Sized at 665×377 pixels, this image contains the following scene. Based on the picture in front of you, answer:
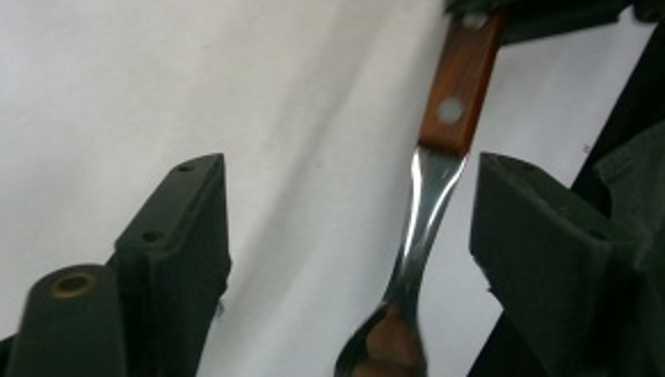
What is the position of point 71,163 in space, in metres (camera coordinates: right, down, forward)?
(-0.085, -0.008, 0.158)

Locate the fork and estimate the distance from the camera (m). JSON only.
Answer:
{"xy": [423, 225], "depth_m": 0.131}

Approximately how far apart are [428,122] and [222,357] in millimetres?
105

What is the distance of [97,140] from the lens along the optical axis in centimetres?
16.0

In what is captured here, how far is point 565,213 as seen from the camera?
0.077 m

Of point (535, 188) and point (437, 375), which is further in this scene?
point (437, 375)

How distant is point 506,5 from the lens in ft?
0.404

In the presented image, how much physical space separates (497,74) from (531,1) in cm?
6.7

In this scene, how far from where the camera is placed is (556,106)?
19.5 centimetres

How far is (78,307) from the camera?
61mm

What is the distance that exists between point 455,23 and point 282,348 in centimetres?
11.9

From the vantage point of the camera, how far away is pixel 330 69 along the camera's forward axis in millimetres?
176

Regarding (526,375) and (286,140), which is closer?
(286,140)

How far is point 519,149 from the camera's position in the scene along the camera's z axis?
19.2 centimetres

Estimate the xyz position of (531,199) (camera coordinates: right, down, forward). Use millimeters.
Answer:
(33, 2, 83)

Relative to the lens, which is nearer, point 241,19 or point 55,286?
point 55,286

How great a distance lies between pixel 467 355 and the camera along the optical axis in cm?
18.9

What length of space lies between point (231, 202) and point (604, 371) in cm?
12.2
